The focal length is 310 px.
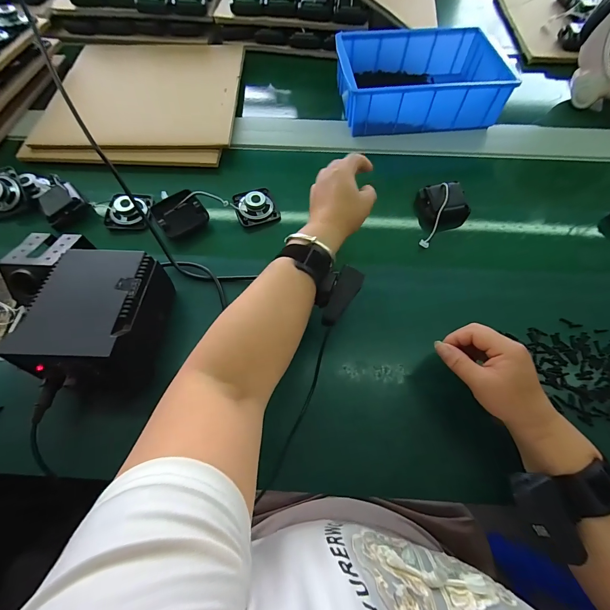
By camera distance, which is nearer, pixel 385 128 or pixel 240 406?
pixel 240 406

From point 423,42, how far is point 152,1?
586 mm

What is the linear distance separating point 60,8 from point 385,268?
928 millimetres

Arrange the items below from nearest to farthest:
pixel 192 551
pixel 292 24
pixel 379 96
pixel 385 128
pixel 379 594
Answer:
pixel 192 551 < pixel 379 594 < pixel 379 96 < pixel 385 128 < pixel 292 24

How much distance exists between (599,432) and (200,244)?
1.926ft

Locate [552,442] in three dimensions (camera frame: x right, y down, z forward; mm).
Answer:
(224, 124, 285)

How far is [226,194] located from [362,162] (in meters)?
0.278

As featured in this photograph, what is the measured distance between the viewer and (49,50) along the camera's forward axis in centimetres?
65.2

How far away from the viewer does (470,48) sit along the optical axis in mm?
649

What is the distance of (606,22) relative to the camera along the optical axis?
1.820ft

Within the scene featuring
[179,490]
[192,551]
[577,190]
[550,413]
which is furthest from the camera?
[577,190]

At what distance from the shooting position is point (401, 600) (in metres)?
0.213

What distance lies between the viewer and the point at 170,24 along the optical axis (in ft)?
2.411

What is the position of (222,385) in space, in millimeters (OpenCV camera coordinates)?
(-65, 64, 249)

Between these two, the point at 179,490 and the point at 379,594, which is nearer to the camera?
the point at 179,490

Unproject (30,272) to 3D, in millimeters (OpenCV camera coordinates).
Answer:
(-324, -38, 370)

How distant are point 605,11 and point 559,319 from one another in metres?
0.584

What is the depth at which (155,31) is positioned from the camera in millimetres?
749

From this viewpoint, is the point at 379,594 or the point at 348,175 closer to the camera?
the point at 379,594

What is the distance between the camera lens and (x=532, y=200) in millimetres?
882

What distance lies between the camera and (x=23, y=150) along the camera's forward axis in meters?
0.558

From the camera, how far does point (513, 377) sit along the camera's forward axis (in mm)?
299

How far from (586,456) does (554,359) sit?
15.0 cm
